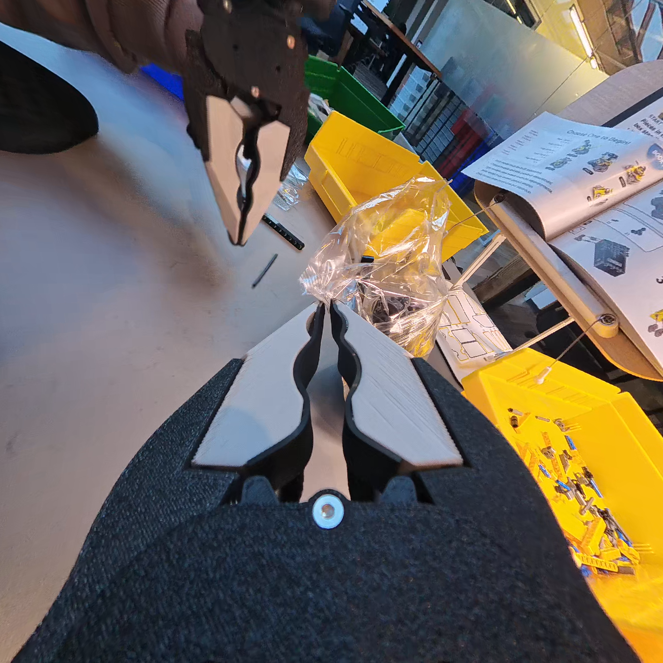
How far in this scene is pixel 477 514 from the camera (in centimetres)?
5.5

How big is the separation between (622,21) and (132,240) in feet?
17.340

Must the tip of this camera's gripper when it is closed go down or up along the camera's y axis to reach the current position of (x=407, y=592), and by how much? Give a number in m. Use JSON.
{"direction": "down", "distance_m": 0.054}

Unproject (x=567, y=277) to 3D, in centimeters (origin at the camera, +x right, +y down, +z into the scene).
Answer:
(25.6, -5.9, 30.2)

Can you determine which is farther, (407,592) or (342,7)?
(342,7)

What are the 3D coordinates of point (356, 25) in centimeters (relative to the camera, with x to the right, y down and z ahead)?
(27.2, -332.8, 302.1)

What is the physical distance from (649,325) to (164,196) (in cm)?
47.7

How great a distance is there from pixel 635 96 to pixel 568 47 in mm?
4825

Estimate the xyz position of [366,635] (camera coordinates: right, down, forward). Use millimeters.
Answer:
(5, 42, 38)

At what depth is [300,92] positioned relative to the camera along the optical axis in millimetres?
218

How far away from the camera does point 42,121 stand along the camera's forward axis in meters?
0.232

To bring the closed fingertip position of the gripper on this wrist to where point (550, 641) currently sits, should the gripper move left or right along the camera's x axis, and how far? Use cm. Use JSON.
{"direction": "right", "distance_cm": 3.0}

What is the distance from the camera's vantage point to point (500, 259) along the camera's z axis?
12.683 feet

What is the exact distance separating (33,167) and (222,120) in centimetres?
16.5

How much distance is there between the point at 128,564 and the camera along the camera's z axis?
4.8 centimetres

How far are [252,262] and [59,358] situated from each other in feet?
0.584

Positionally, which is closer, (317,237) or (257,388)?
(257,388)

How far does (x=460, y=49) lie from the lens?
422.4 cm

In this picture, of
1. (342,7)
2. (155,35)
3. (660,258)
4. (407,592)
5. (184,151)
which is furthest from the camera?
(342,7)

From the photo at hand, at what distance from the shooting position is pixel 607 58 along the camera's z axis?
9.952 feet

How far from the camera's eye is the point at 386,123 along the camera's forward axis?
27.97 inches

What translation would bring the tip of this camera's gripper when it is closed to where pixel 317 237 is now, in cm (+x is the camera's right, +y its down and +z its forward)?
(-2.0, -11.9, 24.2)

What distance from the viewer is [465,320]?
459mm

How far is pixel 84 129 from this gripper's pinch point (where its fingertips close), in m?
0.312

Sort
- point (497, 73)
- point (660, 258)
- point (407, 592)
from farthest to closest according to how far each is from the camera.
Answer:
1. point (497, 73)
2. point (660, 258)
3. point (407, 592)

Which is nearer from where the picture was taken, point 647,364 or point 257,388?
point 257,388

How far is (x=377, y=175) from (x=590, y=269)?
0.402m
